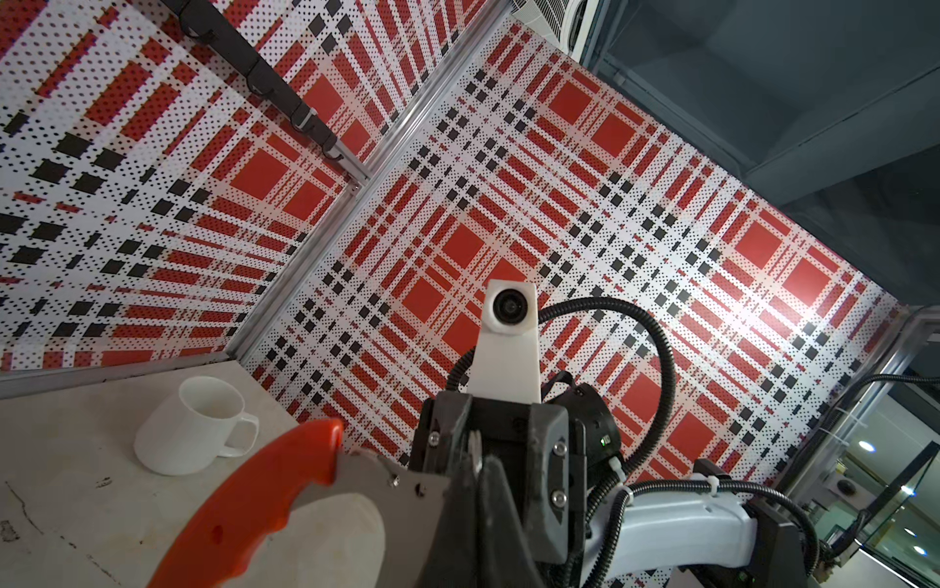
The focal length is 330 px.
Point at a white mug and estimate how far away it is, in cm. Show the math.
Pixel: (196, 425)
Edges: (163, 400), (218, 456)
Apparent size = √((218 - 163)² + (456 - 400)²) = 78 px
Actual size ≈ 9.7 cm
Distance from the camera = focal length × actual size / apparent size = 330 × 9.7 / 78 = 41.0 cm
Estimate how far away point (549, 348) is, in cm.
69.1
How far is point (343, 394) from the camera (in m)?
0.722
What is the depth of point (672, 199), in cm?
68.7
